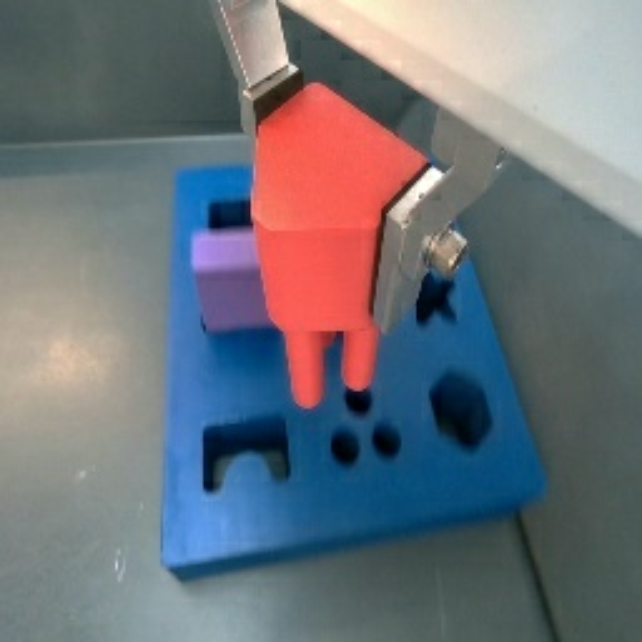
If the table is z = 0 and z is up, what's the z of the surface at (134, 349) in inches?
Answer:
0.0 in
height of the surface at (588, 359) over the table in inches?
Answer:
2.5 in
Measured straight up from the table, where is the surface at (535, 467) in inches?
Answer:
1.9 in
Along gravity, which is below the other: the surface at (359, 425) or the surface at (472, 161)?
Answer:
the surface at (359, 425)
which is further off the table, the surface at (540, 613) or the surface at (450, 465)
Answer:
the surface at (450, 465)
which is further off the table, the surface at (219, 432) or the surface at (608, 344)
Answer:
the surface at (608, 344)
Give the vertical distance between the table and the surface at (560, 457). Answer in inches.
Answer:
1.4 in
